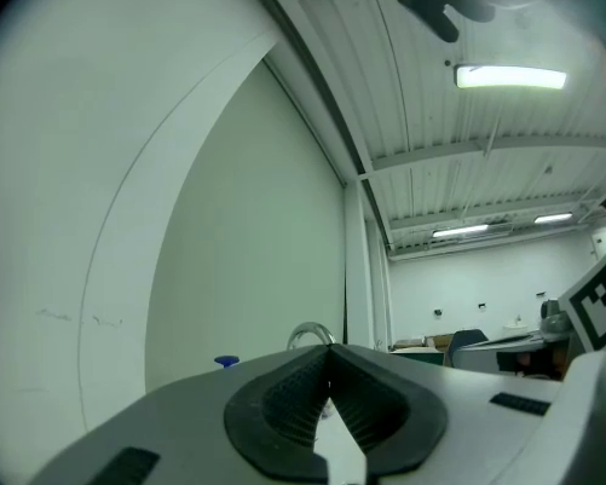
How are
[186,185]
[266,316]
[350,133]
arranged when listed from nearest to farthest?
1. [186,185]
2. [266,316]
3. [350,133]

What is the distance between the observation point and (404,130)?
1.57 m

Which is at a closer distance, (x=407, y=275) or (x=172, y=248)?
(x=172, y=248)

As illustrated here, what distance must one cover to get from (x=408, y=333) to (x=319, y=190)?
3.95 m

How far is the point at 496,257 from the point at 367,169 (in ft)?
13.73

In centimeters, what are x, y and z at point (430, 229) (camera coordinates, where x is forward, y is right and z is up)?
(314.5, 252.4, 31.6)

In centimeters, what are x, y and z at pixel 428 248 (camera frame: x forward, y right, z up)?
(360.9, 287.7, -9.2)

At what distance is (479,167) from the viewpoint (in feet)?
5.64

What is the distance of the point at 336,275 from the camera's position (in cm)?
141.3

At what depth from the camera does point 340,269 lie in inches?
59.04

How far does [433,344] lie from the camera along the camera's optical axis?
199.6 cm

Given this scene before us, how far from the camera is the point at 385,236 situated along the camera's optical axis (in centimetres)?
342.0

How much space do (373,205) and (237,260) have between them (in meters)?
2.41

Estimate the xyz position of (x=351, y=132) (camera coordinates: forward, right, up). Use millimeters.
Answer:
(1506, 411, 1010)

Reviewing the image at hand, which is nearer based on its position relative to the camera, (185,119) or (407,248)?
(185,119)

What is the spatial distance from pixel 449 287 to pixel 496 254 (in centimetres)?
154.3

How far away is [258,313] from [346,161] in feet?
5.37

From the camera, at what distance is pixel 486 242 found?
290.3 centimetres

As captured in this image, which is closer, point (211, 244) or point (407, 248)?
point (211, 244)

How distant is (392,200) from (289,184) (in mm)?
2241

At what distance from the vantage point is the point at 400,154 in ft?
5.99

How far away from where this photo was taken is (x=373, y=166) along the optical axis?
1.95 meters

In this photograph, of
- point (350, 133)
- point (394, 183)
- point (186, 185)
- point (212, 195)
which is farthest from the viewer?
point (394, 183)
